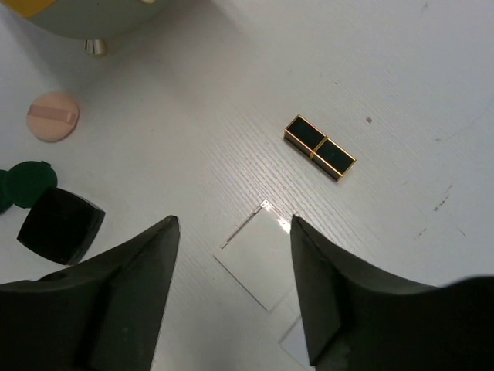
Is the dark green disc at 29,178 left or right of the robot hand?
Left.
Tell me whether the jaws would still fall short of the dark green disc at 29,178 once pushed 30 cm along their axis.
No.
